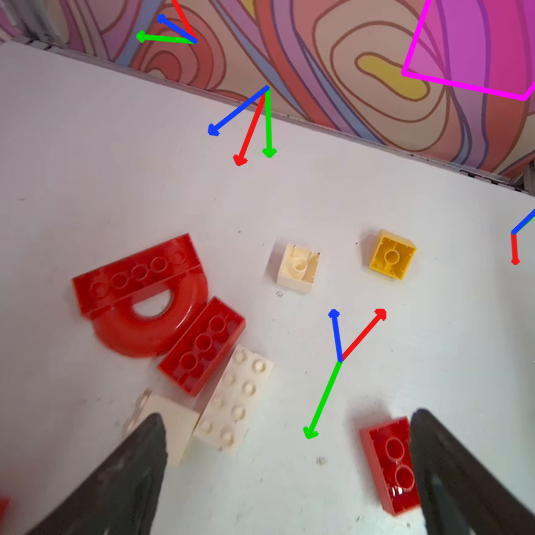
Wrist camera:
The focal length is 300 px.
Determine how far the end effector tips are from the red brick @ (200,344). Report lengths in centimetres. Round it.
Close to 15 centimeters.

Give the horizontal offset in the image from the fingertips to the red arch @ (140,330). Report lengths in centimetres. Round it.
Estimate: 11 centimeters to the left.

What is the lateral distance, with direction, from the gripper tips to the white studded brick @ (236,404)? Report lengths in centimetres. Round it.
About 3 centimeters to the left.

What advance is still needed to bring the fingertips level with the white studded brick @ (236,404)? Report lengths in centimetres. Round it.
It's 9 centimeters.

